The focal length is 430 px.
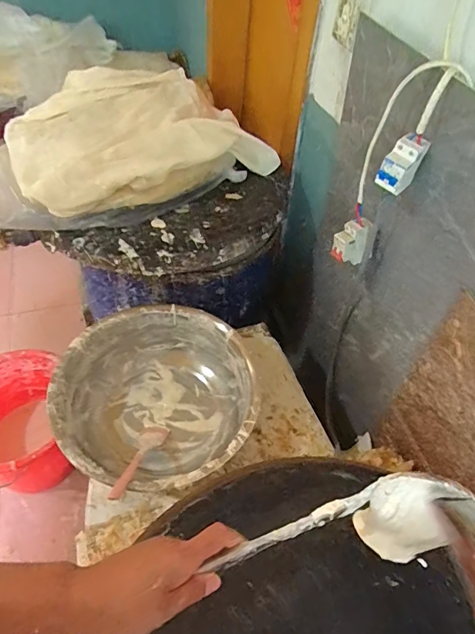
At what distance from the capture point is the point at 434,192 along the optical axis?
655mm

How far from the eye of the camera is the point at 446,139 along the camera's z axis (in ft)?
1.95

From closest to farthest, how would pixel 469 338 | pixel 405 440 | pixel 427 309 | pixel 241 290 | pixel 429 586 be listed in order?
pixel 429 586, pixel 469 338, pixel 427 309, pixel 405 440, pixel 241 290

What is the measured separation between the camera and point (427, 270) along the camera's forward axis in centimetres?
73.4

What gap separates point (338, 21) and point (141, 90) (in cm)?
56.0

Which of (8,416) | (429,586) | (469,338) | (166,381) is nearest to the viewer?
(429,586)

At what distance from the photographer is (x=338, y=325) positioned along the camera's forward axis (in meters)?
1.11

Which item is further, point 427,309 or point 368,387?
point 368,387

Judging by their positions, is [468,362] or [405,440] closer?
[468,362]

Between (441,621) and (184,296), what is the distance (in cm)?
81.0

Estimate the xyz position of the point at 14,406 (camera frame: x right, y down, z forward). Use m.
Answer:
(-0.711, 0.284, 1.372)

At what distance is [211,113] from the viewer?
1108 millimetres

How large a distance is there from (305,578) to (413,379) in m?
0.45

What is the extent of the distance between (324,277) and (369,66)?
514 mm

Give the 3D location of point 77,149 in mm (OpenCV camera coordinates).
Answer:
(-354, -371, 954)

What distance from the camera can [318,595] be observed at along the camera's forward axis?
462 millimetres

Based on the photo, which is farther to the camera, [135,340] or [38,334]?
[38,334]

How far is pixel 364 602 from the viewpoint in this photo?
1.511 feet

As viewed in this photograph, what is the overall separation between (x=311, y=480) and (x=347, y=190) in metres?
0.65

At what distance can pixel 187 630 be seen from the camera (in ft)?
1.46

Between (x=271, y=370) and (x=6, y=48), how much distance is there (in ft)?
6.99

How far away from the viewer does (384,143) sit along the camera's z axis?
71.5 cm

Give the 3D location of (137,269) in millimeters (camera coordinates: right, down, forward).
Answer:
(-212, -101, 914)
